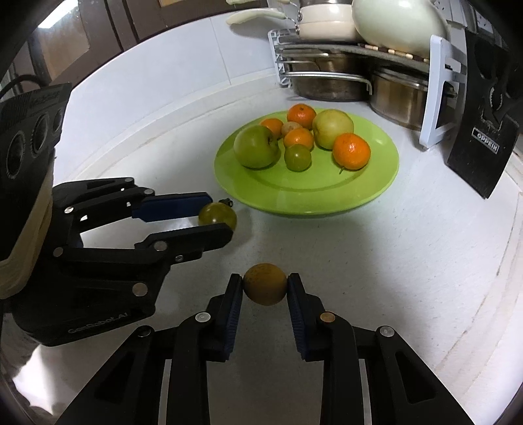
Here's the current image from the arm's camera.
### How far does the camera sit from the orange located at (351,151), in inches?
approx. 6.8 in

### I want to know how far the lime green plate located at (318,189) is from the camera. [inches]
approx. 7.3 in

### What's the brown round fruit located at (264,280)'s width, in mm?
approx. 24 mm

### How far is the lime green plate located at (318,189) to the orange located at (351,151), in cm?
approx. 5.2 cm

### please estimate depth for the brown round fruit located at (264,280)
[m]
approx. 0.108 m

